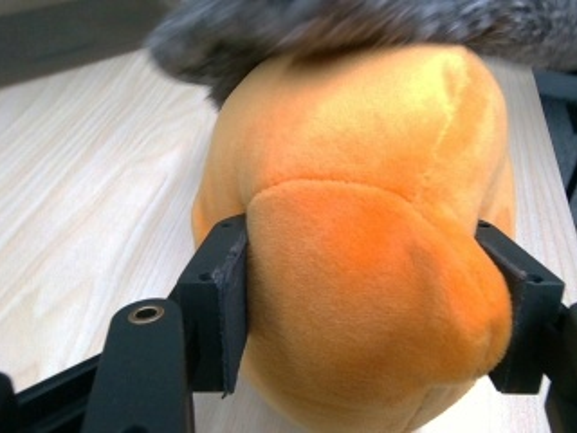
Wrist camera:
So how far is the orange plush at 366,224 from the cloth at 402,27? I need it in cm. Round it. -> 6 centimeters
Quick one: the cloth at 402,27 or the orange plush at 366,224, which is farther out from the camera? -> the cloth
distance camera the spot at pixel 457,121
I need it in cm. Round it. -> 8 centimeters
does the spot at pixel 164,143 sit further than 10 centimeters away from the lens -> yes
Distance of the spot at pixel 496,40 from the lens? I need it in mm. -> 111 millimeters
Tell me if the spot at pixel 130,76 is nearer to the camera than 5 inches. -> no
